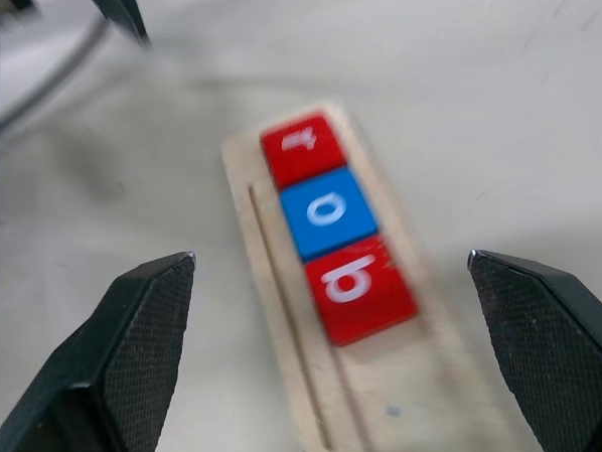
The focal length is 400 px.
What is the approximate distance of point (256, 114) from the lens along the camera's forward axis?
195 millimetres

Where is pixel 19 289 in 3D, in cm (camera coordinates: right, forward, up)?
(-12.7, 17.6, -2.9)

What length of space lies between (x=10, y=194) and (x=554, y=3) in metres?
0.286

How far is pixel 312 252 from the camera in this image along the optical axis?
0.147 m

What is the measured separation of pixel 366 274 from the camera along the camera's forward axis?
0.141 m

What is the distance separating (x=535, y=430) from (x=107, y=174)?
0.198 m

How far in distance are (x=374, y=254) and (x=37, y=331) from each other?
0.143 meters

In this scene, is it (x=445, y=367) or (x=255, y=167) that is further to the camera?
(x=255, y=167)

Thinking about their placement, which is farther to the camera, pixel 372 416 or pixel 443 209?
pixel 443 209

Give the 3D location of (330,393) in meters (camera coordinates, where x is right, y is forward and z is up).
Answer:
(0.010, 0.128, -0.054)

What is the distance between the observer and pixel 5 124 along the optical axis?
23.1 cm

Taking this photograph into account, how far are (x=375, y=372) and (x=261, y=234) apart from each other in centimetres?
6.8

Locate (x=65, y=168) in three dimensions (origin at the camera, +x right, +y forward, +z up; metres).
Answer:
(-0.123, 0.205, 0.030)

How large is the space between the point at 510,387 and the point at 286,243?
0.092 metres

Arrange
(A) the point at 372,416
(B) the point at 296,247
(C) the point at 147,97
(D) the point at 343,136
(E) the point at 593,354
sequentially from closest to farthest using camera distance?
(E) the point at 593,354
(A) the point at 372,416
(B) the point at 296,247
(D) the point at 343,136
(C) the point at 147,97

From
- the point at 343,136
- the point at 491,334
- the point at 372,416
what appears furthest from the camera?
the point at 343,136

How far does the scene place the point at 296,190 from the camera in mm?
161

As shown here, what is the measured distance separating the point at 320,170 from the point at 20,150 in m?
0.175

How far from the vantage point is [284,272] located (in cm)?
15.1

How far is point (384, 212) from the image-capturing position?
0.155 metres

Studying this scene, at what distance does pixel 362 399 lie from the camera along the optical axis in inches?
4.93

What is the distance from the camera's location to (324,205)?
0.509 feet

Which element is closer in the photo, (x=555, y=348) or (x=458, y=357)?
(x=555, y=348)
